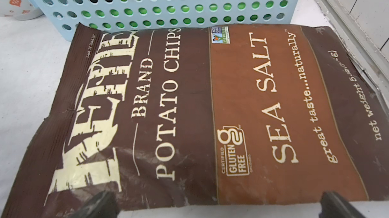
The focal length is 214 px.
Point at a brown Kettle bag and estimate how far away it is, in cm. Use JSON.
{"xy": [201, 115], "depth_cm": 16.3}
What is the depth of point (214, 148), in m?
0.148
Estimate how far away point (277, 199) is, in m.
0.137
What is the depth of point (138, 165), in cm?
14.3
